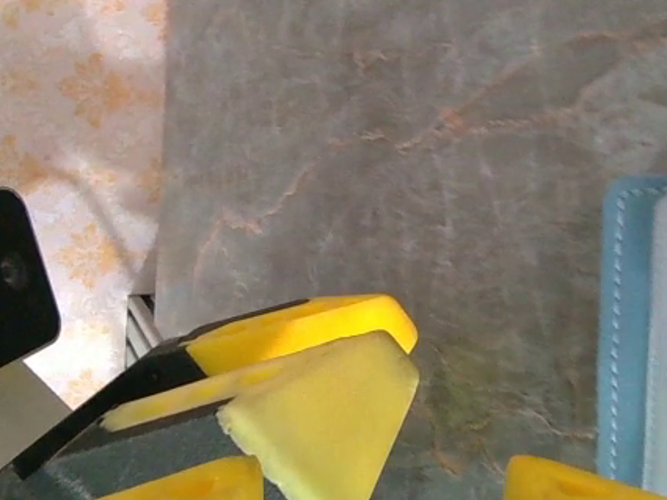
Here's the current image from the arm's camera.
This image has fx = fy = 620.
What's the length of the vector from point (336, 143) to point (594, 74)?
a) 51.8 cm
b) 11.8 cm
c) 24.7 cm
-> b)
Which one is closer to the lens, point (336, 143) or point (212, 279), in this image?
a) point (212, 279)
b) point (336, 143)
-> b)
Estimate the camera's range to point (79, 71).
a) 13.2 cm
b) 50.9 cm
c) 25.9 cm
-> b)
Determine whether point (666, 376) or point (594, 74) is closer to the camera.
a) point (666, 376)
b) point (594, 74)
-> a)
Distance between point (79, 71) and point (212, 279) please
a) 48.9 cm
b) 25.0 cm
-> b)
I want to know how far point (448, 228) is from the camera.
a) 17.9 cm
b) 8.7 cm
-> a)
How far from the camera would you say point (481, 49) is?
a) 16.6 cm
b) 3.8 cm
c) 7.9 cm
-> a)
